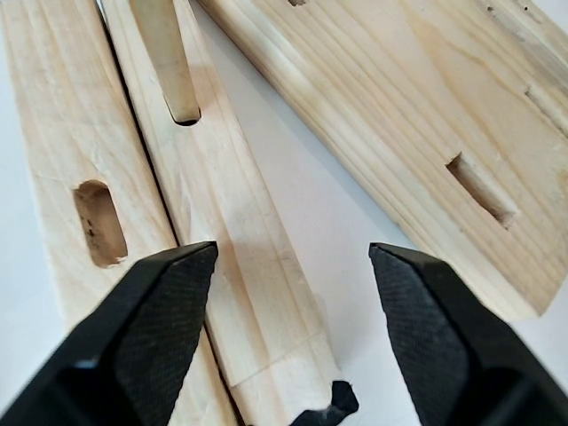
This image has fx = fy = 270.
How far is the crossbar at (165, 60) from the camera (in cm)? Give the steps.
Actual size ≈ 1.1 cm
Endpoints: (152, 65), (184, 54)
Size in pixels = sqrt((184 - 152)^2 + (65 - 54)^2) = 34 px
Depth = focal length * actual size / size in pixels = 270 * 1.1 / 34 = 8.7 cm
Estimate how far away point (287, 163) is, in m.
0.138
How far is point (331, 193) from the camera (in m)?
0.139
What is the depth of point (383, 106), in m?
0.126
